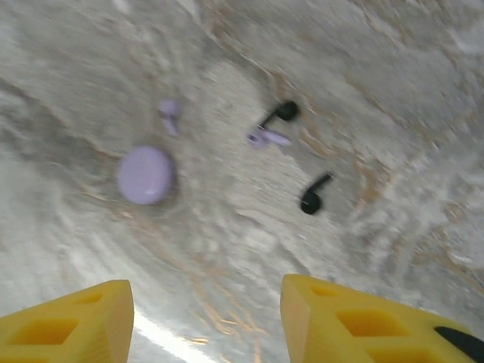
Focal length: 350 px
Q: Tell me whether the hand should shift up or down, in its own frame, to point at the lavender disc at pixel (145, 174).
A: Down.
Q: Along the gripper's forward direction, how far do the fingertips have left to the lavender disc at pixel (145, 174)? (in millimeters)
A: 180 mm.
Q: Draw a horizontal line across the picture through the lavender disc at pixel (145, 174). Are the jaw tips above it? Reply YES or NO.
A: NO.
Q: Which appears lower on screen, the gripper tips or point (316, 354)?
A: Point (316, 354).
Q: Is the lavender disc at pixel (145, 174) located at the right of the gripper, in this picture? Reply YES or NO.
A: NO.
